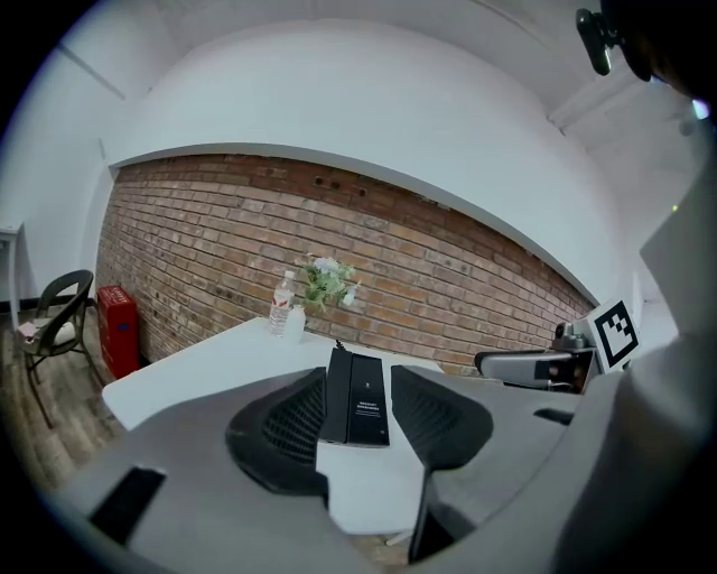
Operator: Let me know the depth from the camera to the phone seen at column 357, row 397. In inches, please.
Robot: 11.1 in.
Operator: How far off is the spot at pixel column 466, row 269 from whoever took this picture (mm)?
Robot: 708 mm.
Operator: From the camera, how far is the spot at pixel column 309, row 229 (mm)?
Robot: 669 mm.
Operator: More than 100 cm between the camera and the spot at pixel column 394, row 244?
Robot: No.
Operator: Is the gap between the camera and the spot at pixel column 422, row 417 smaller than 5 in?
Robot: Yes.
